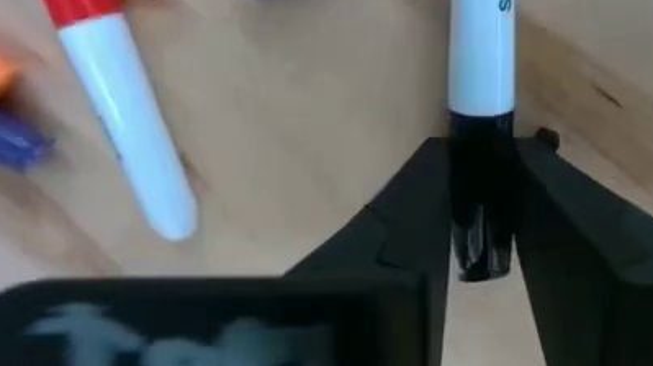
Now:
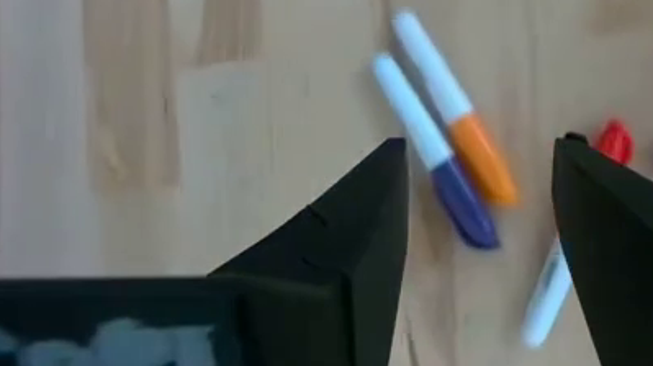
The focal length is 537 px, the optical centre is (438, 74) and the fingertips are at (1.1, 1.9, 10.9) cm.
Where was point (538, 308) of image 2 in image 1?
[132, 175]
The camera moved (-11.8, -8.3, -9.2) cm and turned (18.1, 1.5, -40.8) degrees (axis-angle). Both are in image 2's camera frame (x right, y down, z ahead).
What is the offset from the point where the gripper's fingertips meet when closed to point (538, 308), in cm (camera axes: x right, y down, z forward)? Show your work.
Same point in image 1: (132, 175)
Lens distortion: small
Corrected for the turn = (132, 175) rotated by (-18.1, -1.5, 40.8) degrees = (50, 98)
Shift in x = 50 - 538 = -488 px
Pixels from centre = 50 - 438 = -388 px
Depth = (focal length × move right - pixels from centre × move ahead) / shift = (537 × (-11.8) - (-388) × (-9.2)) / (-488) = (-6336.6 - 3569.6) / (-488) = -9906.2 / (-488) = 20.3 cm
Right of the camera = (x - centre x) × depth / focal length = (538 - 438) × 20.3 / 537 = 3.8 cm
Down from the camera = (y - centre y) × depth / focal length = (308 - 74) × 20.3 / 537 = 8.8 cm
From the fingertips = (right, down, depth) - fingertips = (3.8, 8.8, 20.3) - (1.1, 1.9, 10.9) = (2.7, 6.9, 9.4) cm
Is that point where the fingertips would close? no
